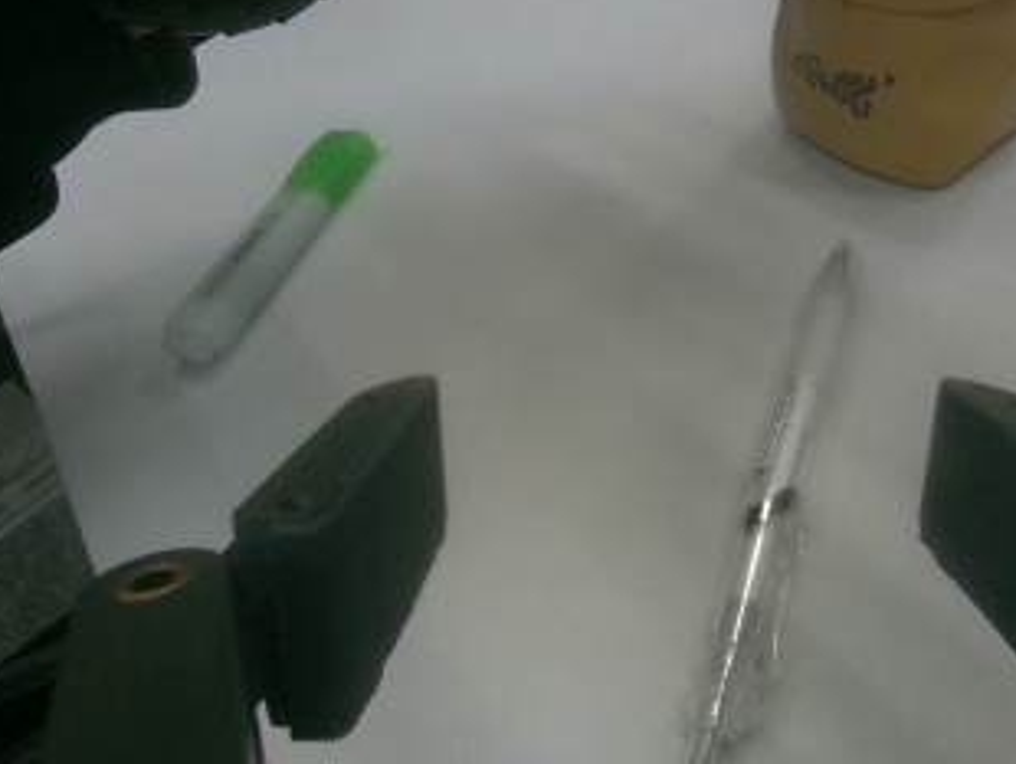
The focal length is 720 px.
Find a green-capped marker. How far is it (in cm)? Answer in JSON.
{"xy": [260, 247], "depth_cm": 26.7}
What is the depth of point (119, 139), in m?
0.38
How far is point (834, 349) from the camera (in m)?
0.19
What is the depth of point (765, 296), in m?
0.21
